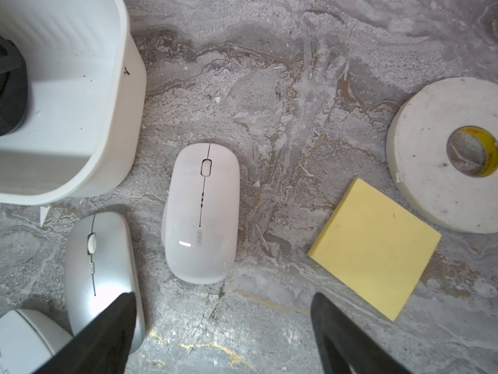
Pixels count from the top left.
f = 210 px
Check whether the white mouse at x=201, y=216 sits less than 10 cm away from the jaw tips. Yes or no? yes
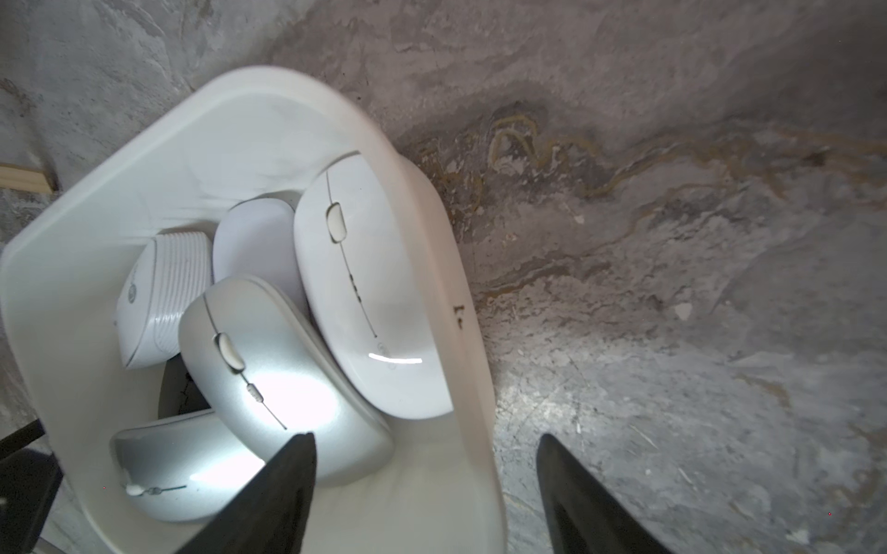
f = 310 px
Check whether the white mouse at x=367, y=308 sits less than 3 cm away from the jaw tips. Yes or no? no
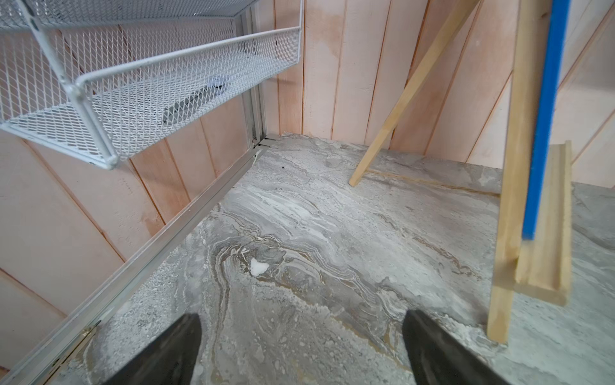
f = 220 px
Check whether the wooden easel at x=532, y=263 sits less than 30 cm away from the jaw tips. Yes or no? yes
